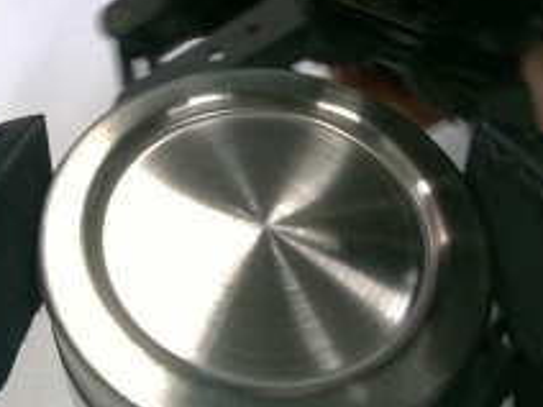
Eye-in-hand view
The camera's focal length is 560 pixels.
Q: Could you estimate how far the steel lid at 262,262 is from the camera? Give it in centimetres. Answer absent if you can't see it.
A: 8.2
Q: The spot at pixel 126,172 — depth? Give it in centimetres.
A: 8.8
